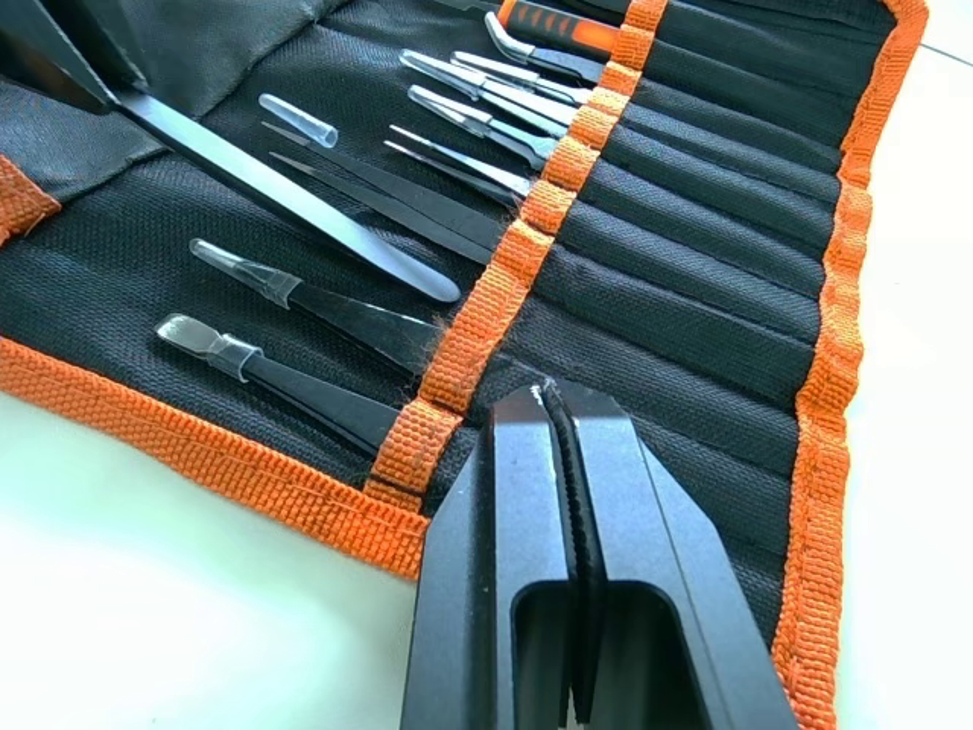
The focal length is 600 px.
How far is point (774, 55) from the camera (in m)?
0.162
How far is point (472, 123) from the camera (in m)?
0.142
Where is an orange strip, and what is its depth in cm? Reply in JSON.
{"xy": [414, 447], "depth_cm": 10.0}
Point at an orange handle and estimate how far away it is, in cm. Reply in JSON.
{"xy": [555, 29], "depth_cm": 15.9}
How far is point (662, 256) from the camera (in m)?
0.128
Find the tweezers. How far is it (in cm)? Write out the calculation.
Location: (403, 341)
Endpoints: (200, 239), (430, 354)
Apparent size = √((430 - 200)² + (354 - 239)²) = 257 px
True size ≈ 5.2 cm
Depth = focal length · true size / apparent size = 600 · 5.2 / 257 = 12.1 cm
